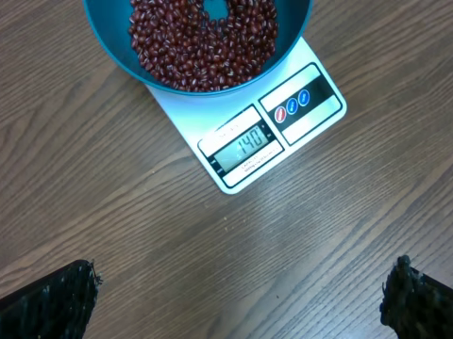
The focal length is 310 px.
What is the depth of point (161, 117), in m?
0.32
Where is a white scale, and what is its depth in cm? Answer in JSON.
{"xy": [245, 127], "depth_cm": 30.0}
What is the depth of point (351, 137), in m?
0.32
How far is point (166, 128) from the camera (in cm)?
31.8
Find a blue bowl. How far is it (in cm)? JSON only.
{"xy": [109, 29], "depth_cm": 23.7}
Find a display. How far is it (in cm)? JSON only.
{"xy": [243, 147], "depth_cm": 30.2}
